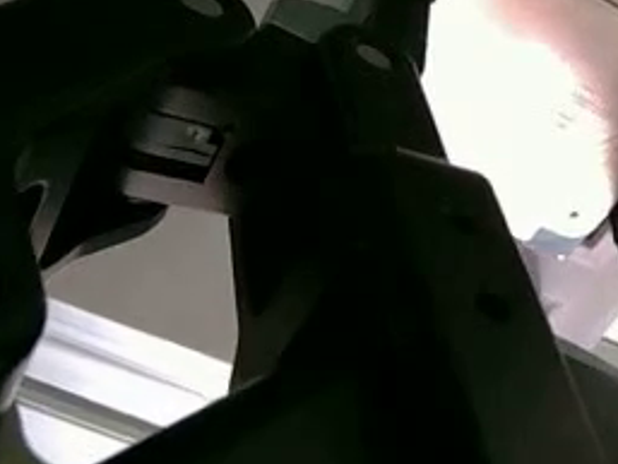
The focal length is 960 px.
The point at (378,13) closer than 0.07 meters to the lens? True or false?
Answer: false
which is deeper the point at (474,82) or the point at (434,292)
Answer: the point at (474,82)
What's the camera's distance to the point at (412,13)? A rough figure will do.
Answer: approximately 0.12 meters
